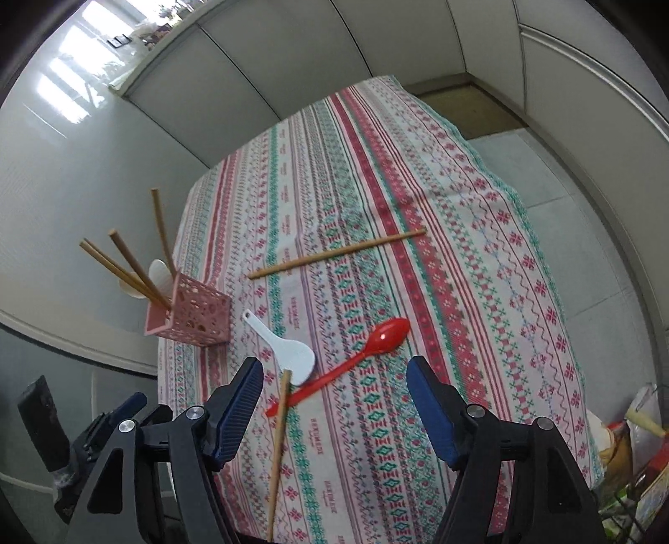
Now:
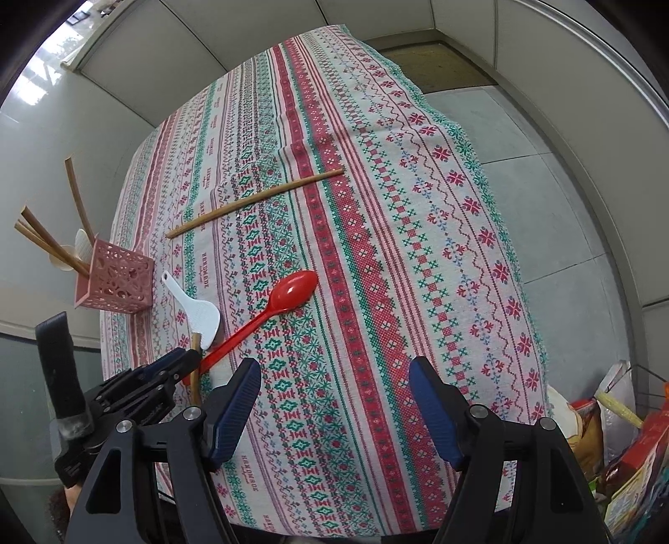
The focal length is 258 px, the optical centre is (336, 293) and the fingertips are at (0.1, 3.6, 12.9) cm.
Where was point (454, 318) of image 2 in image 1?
[518, 354]
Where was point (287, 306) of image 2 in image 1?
[383, 348]
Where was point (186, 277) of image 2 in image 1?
[272, 317]
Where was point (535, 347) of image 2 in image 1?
[577, 373]
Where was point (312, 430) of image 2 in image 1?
[400, 453]
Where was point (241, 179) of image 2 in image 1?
[328, 230]
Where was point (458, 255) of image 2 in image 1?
[520, 304]
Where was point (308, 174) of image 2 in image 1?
[394, 232]
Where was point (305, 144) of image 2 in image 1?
[388, 203]
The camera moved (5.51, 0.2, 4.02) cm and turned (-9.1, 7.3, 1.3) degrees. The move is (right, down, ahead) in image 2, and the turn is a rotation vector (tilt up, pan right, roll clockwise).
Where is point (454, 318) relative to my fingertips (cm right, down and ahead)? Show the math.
Match in image 1: (518, 354)
Lens distortion: too large to triangulate
Depth: about 17.2 cm
Right of the camera: about 8.5 cm
Down from the camera: about 1.8 cm
From the fingertips = (right, down, depth) - fingertips = (8.5, 1.8, 17.2) - (0.1, 3.6, 12.9) = (8.4, -1.8, 4.3) cm
Between the fingers? no
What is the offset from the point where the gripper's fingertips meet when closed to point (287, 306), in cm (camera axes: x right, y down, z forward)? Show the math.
Match in image 1: (383, 348)
Lens distortion: small
Without the rotation = (383, 348) rotated by (9.1, -7.3, -1.3) degrees = (350, 305)
Parallax in x = 350 - 287 = 63 px
Pixels from centre = 350 - 336 = 14 px
Depth = (focal length * move right - pixels from centre * move ahead) / parallax = (258 * 5.51 - 14 * 4.02) / 63 = (1421.58 - 56.28) / 63 = 1365.3 / 63 = 21.7 cm
Right of the camera = (x - centre x) * depth / focal length = (287 - 336) * 21.7 / 258 = -4.1 cm
Down from the camera = (y - centre y) * depth / focal length = (306 - 293) * 21.7 / 258 = 1.1 cm
From the fingertips = (right, down, depth) - fingertips = (-4.1, 1.1, 21.7) - (0.1, 3.6, 12.9) = (-4.2, -2.5, 8.8) cm
Between the fingers? no
